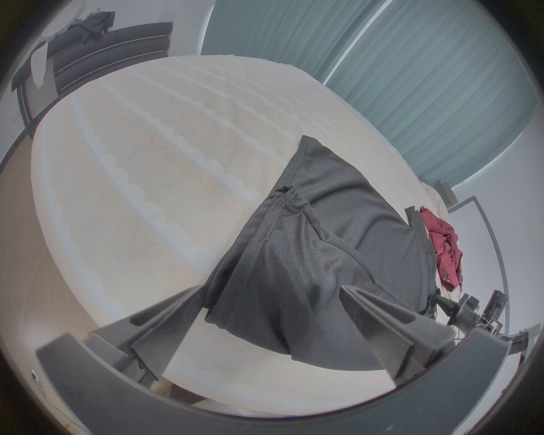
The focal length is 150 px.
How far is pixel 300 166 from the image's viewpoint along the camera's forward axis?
0.665 feet

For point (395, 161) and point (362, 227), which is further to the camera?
point (395, 161)

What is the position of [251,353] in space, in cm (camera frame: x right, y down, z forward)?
(-1.5, 10.6, 9.0)

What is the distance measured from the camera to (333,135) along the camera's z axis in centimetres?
34.3

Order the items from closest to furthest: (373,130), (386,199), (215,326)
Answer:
(215,326)
(386,199)
(373,130)

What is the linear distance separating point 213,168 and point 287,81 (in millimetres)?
586

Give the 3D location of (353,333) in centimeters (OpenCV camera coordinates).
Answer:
(9.1, 12.9, 12.4)

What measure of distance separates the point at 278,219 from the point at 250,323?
0.098 metres

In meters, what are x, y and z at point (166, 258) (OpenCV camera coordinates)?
(-0.080, 0.031, 0.096)

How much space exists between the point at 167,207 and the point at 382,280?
289 millimetres

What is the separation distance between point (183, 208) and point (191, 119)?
142 mm

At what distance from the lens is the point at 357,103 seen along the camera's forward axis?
104.6 cm

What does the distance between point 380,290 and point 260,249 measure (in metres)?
0.190

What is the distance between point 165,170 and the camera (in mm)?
125

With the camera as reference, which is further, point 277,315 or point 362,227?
point 362,227

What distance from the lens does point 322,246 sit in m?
0.154

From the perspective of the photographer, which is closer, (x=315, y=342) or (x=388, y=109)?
(x=315, y=342)

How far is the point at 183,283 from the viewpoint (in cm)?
9.4

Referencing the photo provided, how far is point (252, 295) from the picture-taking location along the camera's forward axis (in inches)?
4.22

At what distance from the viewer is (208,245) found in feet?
0.377

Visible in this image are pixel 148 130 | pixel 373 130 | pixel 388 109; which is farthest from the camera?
pixel 388 109

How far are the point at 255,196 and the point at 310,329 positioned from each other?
0.140 meters

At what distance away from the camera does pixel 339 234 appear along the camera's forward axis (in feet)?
0.584
